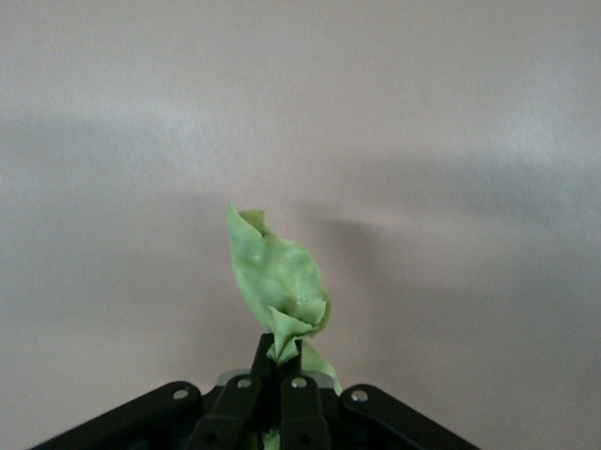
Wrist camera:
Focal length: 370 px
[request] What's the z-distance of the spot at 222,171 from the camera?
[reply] 23 cm
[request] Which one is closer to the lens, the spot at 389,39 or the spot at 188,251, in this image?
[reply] the spot at 389,39
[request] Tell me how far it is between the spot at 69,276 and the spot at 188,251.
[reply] 9 cm
